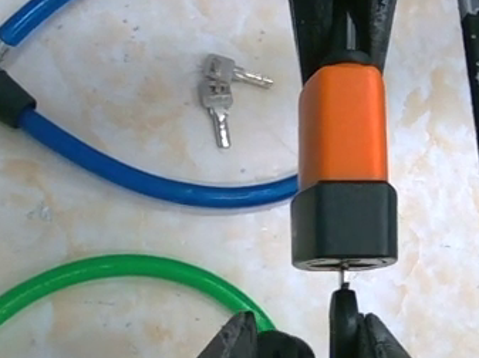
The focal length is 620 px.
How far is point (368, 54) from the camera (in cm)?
13.6
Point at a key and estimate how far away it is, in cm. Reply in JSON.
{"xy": [213, 88], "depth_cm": 36.3}
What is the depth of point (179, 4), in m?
0.37
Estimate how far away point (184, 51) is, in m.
0.36
